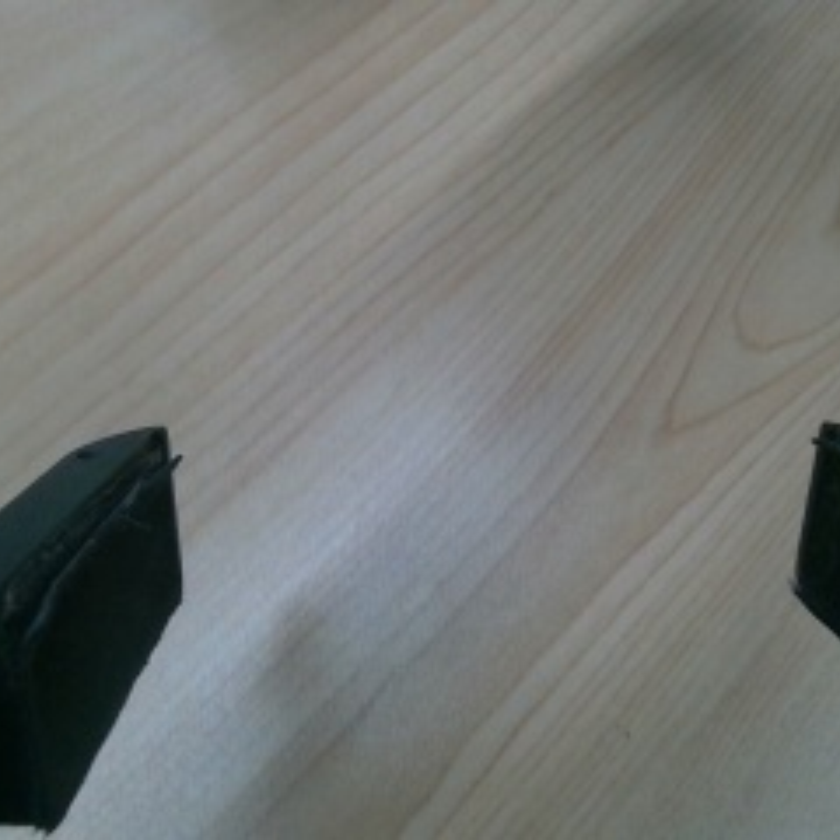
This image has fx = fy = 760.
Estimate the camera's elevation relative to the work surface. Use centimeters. The camera is at 14.9 cm.
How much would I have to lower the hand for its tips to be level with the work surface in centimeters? I'd estimate 4.2 cm.
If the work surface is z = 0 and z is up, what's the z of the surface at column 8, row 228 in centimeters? Its height is 0.0 cm.
